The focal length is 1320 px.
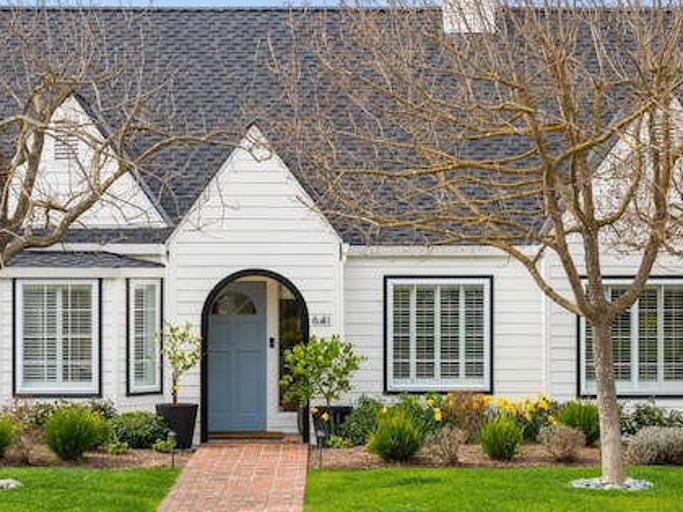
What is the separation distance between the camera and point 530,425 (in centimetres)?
1893

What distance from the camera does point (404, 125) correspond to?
1524 centimetres

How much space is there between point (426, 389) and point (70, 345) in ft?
17.7

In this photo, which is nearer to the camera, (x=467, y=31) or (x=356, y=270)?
(x=467, y=31)

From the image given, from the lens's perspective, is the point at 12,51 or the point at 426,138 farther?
the point at 12,51

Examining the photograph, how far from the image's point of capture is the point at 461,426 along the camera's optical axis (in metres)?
19.0

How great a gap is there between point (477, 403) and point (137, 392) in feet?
16.5

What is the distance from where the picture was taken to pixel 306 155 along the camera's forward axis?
1492 cm

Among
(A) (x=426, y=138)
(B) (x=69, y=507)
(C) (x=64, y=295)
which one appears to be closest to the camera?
(B) (x=69, y=507)

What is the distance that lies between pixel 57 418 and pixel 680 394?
928 centimetres

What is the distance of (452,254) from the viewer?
20.2 meters

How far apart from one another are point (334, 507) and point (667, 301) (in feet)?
27.4

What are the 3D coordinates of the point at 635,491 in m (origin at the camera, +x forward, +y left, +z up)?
(14.45, -3.23, -2.60)

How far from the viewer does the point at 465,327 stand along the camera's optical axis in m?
20.3

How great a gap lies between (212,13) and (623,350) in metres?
9.47

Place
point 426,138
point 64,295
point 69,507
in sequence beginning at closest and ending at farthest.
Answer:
1. point 69,507
2. point 426,138
3. point 64,295

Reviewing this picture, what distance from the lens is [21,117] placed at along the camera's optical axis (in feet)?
43.9

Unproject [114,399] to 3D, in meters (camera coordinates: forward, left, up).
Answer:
(19.33, 3.33, -2.10)

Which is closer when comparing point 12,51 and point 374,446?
point 374,446

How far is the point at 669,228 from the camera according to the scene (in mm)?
15695

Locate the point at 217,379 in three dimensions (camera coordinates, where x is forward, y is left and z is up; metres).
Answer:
(20.64, 1.95, -1.94)

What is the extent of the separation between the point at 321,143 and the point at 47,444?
5363 millimetres

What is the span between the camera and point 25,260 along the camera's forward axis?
1953 centimetres
